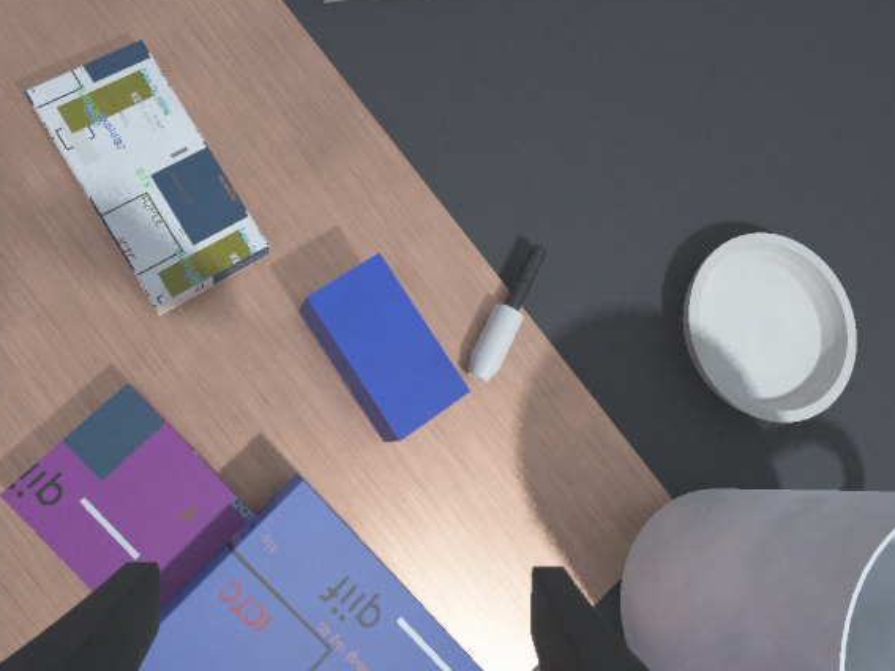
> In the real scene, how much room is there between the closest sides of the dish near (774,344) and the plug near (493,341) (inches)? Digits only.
2.5
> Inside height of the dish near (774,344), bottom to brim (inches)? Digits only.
0.4
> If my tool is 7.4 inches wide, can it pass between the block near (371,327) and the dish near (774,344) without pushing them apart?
No
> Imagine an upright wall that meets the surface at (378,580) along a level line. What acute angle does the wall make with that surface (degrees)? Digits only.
79
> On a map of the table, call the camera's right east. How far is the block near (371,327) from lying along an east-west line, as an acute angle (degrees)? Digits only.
55
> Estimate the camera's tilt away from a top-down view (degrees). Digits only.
18
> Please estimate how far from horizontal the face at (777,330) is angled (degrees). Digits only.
0
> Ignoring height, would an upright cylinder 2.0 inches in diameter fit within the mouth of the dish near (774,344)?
Yes
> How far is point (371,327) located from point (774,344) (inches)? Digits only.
7.2
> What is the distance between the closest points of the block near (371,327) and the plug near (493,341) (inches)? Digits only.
0.4
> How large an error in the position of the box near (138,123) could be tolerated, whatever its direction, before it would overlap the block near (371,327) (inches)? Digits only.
0.9
